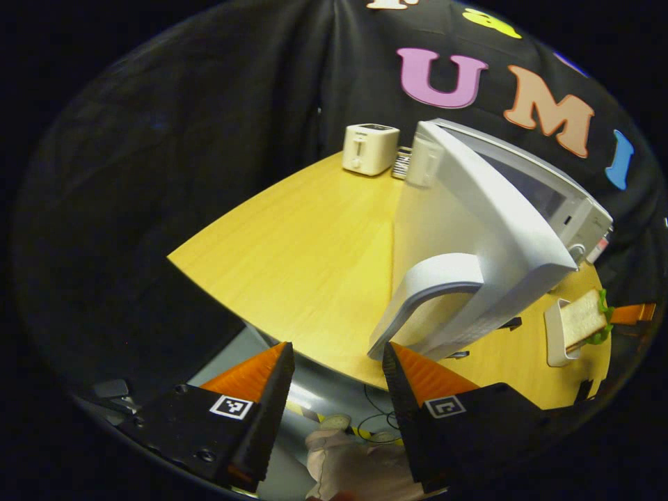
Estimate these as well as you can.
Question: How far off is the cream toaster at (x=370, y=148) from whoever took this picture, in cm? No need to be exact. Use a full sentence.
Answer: In camera coordinates, the cream toaster at (x=370, y=148) has a depth of 54 centimeters.

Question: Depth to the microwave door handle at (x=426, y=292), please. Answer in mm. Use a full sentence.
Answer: From the lens, the microwave door handle at (x=426, y=292) is about 105 millimeters away.

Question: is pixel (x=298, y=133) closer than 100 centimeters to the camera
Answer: Yep

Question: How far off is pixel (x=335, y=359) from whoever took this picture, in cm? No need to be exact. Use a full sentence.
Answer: Looking through the camera, pixel (x=335, y=359) is about 24 centimeters away.

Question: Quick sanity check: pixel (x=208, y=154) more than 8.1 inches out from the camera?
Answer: Yep

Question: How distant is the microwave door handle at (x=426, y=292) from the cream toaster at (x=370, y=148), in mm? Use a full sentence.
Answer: The vector from the cream toaster at (x=370, y=148) to the microwave door handle at (x=426, y=292) has a length of 553 millimeters.

